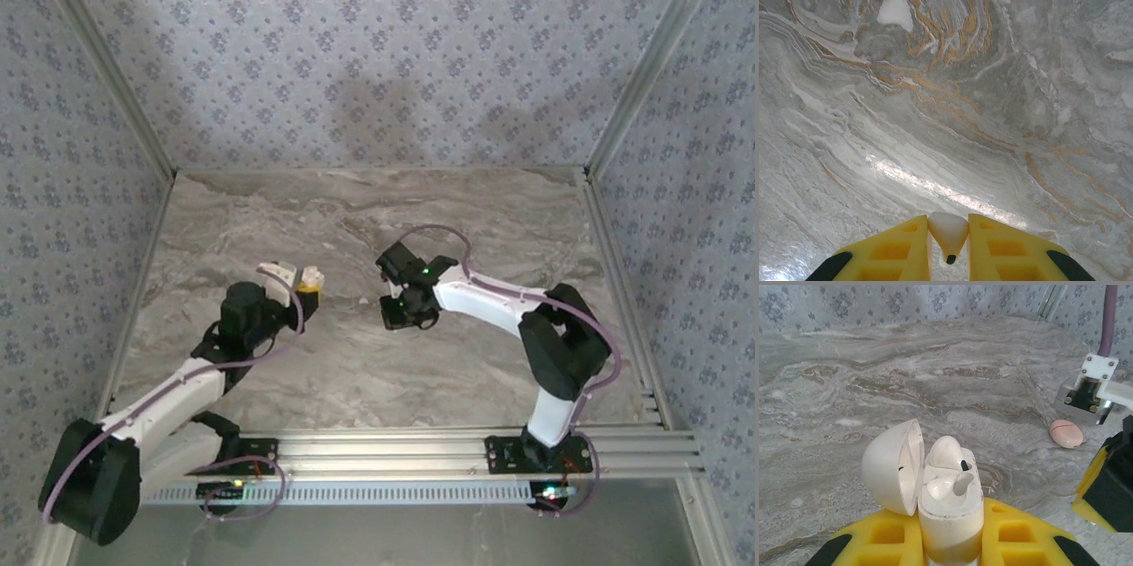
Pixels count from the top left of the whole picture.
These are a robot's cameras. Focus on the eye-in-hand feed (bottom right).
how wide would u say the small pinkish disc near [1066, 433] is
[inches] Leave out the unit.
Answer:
2.0
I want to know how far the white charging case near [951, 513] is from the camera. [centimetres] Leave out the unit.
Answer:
6.2
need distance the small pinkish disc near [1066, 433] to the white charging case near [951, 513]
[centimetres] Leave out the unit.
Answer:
32.8
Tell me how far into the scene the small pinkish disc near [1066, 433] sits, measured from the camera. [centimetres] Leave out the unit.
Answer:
34.0
